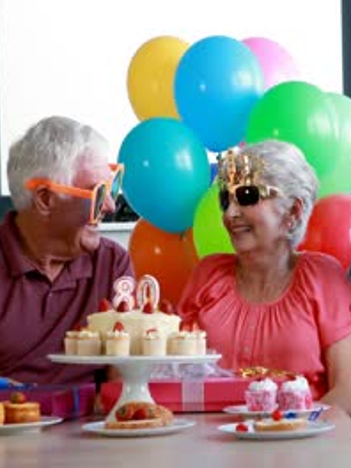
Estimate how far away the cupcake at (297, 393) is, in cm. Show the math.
Edges: (296, 375), (296, 411)
Actual size ~ 6.2 cm
Size in the image = 411 - 375 = 36 px
Focal length ~ 1270 px
Distance from the camera = focal length * actual size / size in the image = 1270 * 6.2 / 36 = 218.7 cm
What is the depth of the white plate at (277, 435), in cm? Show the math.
Edges: (217, 428), (333, 428)
Actual size ~ 18.1 cm
Size in the image = 333 - 217 = 116 px
Distance from the camera = focal length * actual size / size in the image = 1270 * 18.1 / 116 = 198.2 cm
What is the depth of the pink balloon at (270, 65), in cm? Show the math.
Edges: (249, 37), (273, 86)
Actual size ~ 15.6 cm
Size in the image = sqrt((273 - 249)**2 + (86 - 37)**2) = 55 px
Distance from the camera = focal length * actual size / size in the image = 1270 * 15.6 / 55 = 360.2 cm
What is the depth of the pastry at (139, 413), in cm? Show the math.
Edges: (107, 422), (172, 420)
Actual size ~ 10.5 cm
Size in the image = sqrt((172 - 107)**2 + (422 - 420)**2) = 65 px
Distance from the camera = focal length * actual size / size in the image = 1270 * 10.5 / 65 = 205.2 cm
